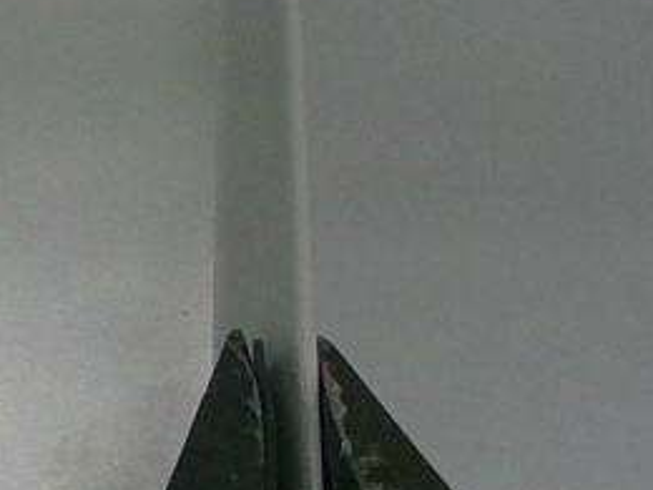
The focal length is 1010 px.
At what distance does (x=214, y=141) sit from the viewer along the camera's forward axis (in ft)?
0.381

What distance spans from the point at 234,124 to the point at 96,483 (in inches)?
1.67

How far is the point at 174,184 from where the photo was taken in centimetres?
11.3

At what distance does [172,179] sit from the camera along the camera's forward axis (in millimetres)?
113

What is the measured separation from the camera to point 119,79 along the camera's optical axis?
119 mm

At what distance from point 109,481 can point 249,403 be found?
21 mm

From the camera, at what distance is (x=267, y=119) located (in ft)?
0.355

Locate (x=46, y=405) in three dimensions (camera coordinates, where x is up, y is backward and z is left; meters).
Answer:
(-0.016, -0.102, 0.029)

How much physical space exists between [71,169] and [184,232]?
1.6 cm

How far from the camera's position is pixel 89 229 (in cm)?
11.1

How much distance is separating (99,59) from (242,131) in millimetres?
22

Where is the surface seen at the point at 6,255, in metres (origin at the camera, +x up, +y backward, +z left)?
(-0.001, -0.109, 0.036)

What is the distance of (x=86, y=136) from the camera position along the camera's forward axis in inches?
4.56

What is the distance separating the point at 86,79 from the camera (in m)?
0.120

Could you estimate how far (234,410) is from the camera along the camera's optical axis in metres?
0.085

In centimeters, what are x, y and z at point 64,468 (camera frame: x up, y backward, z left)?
(-2.2, -9.9, 2.6)
